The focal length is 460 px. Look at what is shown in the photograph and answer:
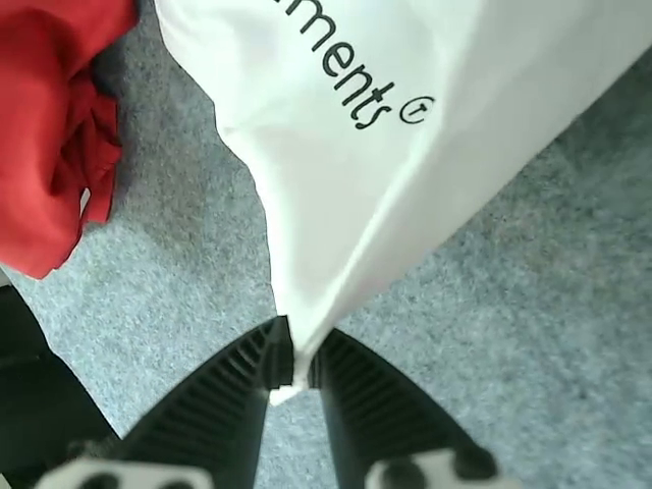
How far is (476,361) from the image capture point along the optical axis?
20.0cm

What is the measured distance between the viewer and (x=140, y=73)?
24.6 cm

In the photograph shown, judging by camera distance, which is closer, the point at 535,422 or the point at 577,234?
the point at 577,234

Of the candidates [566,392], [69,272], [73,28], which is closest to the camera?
[566,392]

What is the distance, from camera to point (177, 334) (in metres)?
0.31

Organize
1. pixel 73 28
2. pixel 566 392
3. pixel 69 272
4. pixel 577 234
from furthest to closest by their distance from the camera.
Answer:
1. pixel 69 272
2. pixel 73 28
3. pixel 566 392
4. pixel 577 234

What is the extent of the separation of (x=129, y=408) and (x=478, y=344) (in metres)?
0.31

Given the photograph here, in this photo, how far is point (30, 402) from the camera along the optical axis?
0.52 meters

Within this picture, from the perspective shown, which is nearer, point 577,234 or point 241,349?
point 241,349

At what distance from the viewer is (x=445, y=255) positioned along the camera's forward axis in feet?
0.62

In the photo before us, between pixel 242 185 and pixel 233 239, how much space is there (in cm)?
3.4

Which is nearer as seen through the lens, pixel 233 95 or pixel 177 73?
pixel 233 95

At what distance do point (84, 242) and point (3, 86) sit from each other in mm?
153

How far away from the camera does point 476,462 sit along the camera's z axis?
0.248ft

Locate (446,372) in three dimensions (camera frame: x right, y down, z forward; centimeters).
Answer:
(5.6, 5.8, 21.0)

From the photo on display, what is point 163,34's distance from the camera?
0.22m

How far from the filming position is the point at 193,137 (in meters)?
0.24

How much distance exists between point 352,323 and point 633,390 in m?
0.12

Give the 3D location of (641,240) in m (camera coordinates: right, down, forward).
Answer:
(0.104, -0.002, 0.151)

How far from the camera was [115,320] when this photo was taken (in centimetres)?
35.1

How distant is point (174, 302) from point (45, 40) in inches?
6.39

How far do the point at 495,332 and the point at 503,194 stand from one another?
0.194ft

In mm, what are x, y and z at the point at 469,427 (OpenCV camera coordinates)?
(67, 84, 214)
